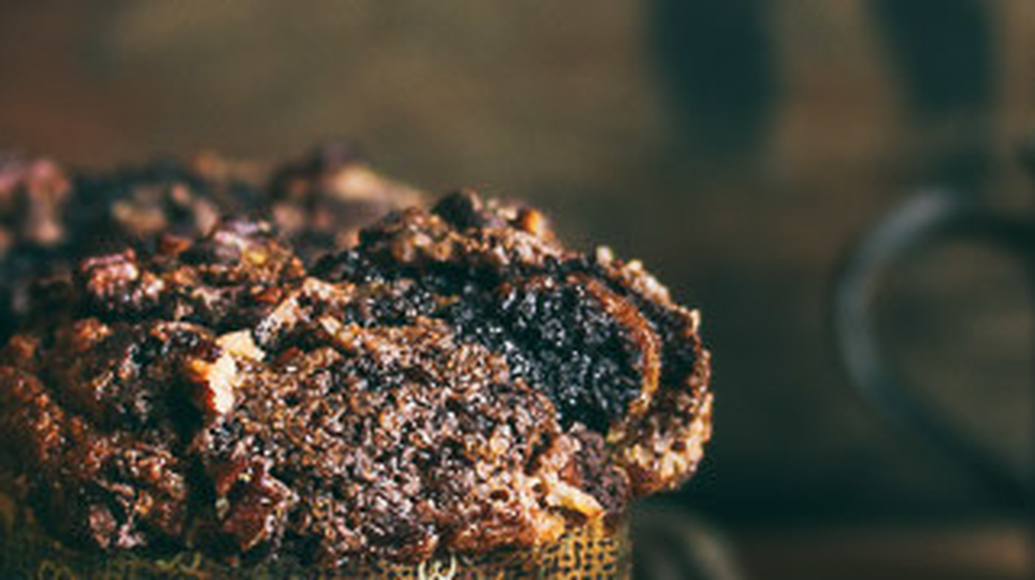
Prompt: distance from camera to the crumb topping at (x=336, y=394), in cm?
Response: About 46.5 cm.

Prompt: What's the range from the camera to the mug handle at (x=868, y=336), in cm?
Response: Maybe 62.6 cm.

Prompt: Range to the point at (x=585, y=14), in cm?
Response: Somewhere near 71.5 cm.

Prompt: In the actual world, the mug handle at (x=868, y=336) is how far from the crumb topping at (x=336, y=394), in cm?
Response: Somewhere around 17.7 cm.

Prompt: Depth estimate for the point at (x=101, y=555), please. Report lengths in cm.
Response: 45.3 cm.

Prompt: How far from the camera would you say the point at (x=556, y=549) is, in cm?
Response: The depth is 46.2 cm.

